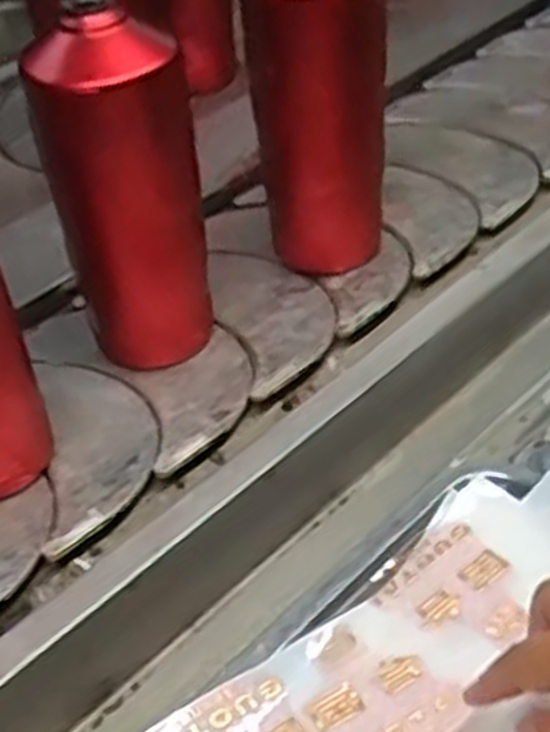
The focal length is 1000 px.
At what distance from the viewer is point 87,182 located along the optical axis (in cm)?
57.1

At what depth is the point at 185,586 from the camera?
0.532m

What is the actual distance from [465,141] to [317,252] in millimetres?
209

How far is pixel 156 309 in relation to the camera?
24.29 inches

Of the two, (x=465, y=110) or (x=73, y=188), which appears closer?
(x=73, y=188)

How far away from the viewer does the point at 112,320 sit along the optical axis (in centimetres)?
62.2

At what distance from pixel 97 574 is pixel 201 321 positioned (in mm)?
193

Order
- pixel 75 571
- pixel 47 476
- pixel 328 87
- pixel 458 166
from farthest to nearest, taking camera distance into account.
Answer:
pixel 458 166 > pixel 328 87 > pixel 47 476 > pixel 75 571

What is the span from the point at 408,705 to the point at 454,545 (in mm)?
102

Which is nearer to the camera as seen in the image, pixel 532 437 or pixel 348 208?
pixel 532 437

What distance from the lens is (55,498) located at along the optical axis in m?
0.550

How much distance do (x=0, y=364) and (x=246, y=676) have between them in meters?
0.207

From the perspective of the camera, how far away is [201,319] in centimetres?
63.7

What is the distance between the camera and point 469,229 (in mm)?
718

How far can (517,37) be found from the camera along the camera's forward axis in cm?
96.9

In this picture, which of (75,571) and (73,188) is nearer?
(75,571)

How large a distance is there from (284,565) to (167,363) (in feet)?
0.492

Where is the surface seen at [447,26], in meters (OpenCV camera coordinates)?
(0.165, -0.318, 1.014)

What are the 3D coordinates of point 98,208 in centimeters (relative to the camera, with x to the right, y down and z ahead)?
(-9.8, -8.5, 58.0)

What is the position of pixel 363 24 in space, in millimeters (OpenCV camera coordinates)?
(52, -196, 622)

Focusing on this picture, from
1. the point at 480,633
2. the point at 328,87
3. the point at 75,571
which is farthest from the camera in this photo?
the point at 328,87

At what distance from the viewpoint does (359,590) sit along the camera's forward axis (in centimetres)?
49.2

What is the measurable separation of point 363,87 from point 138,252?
0.174 m
